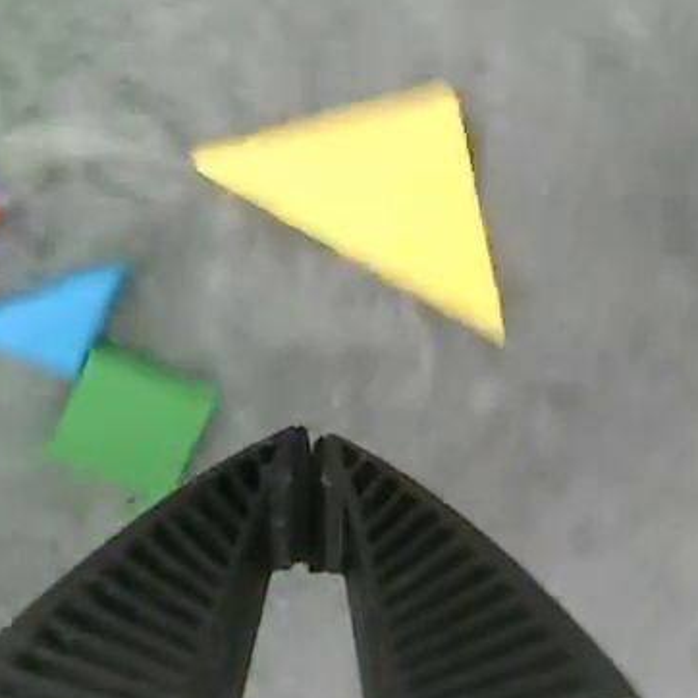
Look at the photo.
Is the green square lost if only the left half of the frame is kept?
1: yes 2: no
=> 2: no
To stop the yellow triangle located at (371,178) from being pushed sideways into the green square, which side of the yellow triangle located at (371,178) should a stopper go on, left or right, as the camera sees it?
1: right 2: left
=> 2: left
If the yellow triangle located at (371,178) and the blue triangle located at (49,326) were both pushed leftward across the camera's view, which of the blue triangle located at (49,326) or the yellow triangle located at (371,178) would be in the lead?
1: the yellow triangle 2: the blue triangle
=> 2: the blue triangle
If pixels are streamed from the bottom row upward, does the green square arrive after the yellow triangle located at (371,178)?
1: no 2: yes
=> 1: no
